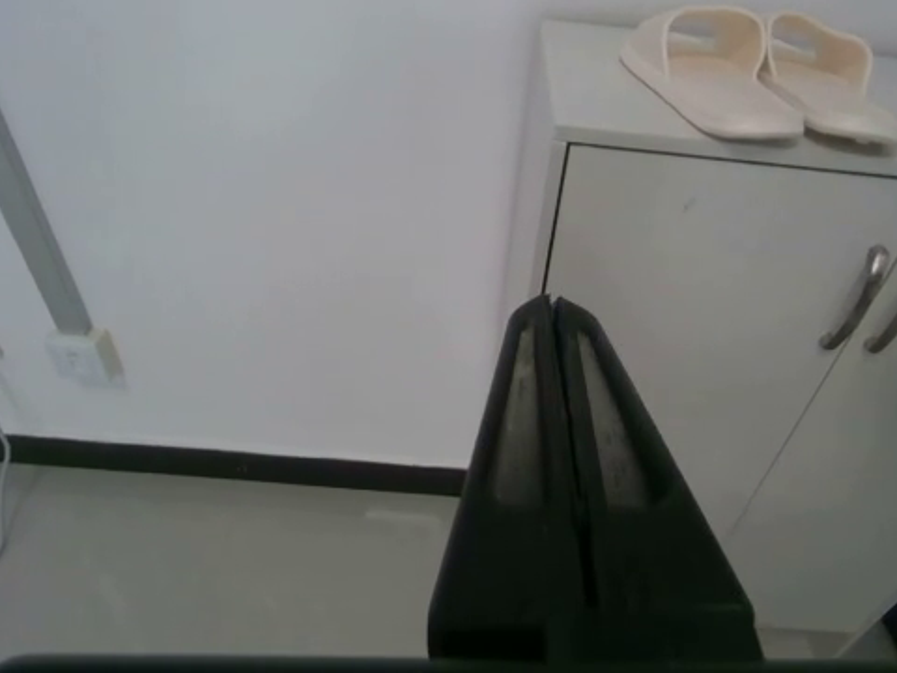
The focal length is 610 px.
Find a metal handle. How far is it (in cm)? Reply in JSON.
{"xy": [871, 277], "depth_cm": 39.3}
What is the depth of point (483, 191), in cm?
64.4
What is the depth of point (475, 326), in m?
0.76
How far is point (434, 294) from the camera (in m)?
0.72
